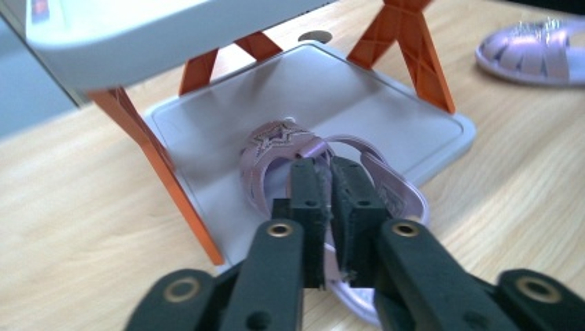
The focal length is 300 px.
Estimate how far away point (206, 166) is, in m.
0.270
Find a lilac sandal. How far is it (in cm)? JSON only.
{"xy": [527, 54], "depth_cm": 28.2}
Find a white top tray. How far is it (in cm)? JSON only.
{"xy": [106, 43], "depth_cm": 7.1}
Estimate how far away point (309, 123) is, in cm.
29.1
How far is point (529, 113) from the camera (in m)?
0.272
